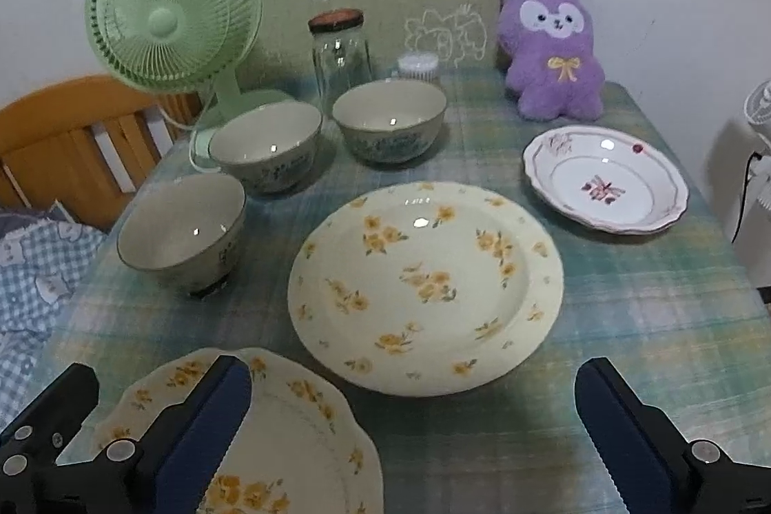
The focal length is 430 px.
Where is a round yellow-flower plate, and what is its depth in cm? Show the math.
Location: (426, 289)
Edges: (287, 289), (563, 289)
Size in the image = 563 - 287 = 276 px
Physical size ≈ 20.4 cm
Distance = focal length · physical size / size in the image = 430 · 20.4 / 276 = 31.8 cm
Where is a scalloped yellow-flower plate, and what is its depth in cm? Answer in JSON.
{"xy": [278, 502], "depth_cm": 22.0}
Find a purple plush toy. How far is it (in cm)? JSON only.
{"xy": [554, 47], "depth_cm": 48.1}
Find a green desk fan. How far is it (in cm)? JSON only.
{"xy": [175, 13], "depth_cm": 34.4}
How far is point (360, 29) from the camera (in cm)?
48.8
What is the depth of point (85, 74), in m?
0.603
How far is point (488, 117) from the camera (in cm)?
53.8
